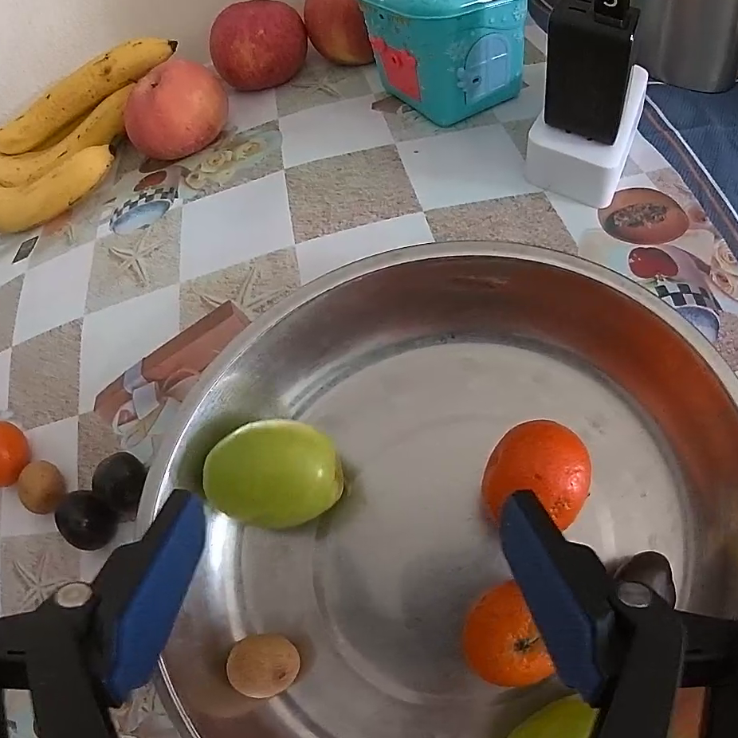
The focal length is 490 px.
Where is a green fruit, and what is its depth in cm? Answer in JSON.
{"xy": [273, 474], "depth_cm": 15.8}
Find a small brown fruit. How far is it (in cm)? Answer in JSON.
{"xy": [261, 661], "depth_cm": 14.5}
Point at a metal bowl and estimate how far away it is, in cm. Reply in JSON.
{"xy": [415, 355], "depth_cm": 19.7}
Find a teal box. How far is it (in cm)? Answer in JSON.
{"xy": [446, 21], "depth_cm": 19.0}
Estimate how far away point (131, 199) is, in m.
0.290
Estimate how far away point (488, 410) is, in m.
0.184
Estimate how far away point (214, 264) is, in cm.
24.6
